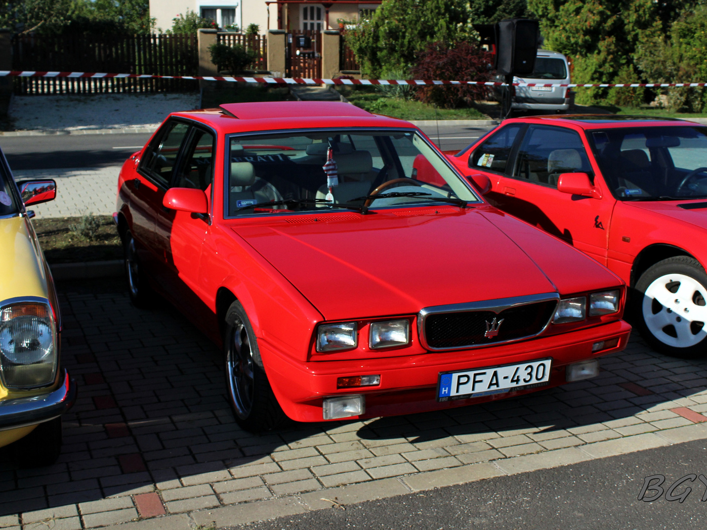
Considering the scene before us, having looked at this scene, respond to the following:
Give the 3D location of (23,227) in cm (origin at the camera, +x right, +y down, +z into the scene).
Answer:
(-170, -19, 391)

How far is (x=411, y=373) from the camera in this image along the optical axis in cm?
338

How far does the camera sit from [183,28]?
33.3 metres

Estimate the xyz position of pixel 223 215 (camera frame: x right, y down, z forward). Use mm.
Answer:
(-741, -286, 4326)

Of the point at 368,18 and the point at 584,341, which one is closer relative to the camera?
the point at 584,341

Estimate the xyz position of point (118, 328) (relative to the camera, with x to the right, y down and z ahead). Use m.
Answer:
(-1.76, 0.48, 5.68)

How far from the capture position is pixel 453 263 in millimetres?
3754

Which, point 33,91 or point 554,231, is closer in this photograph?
point 554,231

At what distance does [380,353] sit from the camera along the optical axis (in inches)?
133

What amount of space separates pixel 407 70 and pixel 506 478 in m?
22.7

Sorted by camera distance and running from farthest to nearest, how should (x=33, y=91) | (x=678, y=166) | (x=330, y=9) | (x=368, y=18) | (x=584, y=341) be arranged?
(x=330, y=9), (x=368, y=18), (x=33, y=91), (x=678, y=166), (x=584, y=341)

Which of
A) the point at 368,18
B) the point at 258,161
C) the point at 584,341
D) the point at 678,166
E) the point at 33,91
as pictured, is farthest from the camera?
the point at 368,18

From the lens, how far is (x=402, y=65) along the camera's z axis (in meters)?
25.5

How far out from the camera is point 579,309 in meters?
3.75

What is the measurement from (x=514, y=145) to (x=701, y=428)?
3.37m

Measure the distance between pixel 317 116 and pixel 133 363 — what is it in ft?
6.68

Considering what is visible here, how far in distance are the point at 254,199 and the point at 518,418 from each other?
6.52 feet

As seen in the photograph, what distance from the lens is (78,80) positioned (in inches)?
969

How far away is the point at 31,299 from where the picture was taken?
310 cm

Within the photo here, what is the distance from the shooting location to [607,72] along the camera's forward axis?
28.7m

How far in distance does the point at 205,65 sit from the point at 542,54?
11271 mm

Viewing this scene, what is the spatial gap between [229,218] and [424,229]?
1.12 meters

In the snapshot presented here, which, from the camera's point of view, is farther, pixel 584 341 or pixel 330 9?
pixel 330 9
